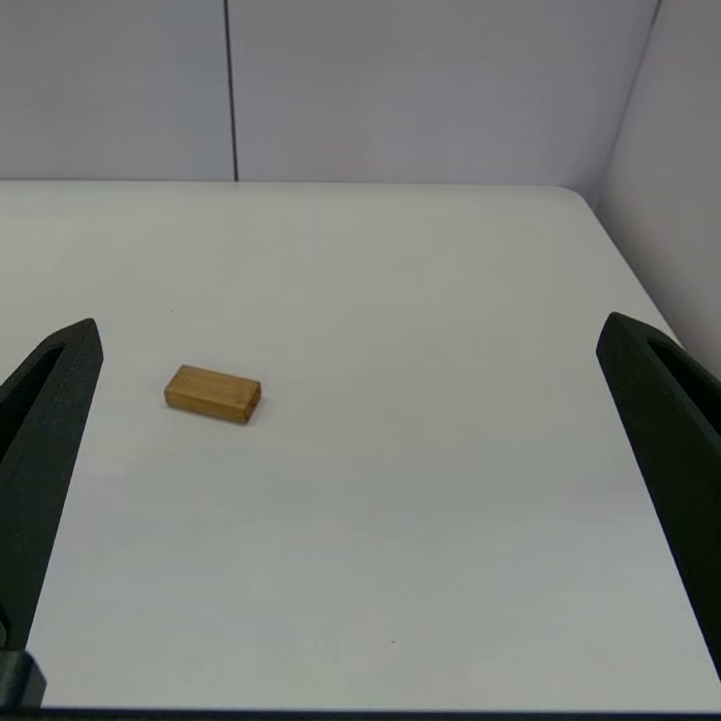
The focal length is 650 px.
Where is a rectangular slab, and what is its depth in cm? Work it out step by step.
Location: (213, 392)
Edge pixels: (167, 384), (257, 404)
Apparent size = √((257 - 167)² + (404 - 384)²) = 92 px
True size ≈ 5.9 cm
Distance = focal length × true size / apparent size = 650 × 5.9 / 92 = 41.7 cm
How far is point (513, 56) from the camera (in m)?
0.59
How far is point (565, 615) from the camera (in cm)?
30.0
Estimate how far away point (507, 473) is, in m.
0.37
